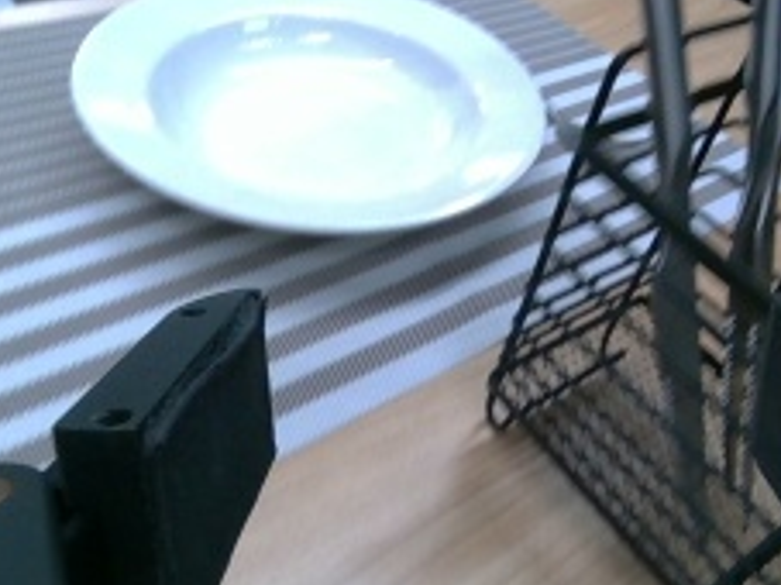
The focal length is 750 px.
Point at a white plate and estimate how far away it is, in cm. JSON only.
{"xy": [307, 101], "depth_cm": 37.9}
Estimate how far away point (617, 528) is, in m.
0.249
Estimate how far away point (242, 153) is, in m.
0.343
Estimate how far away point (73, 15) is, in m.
0.405
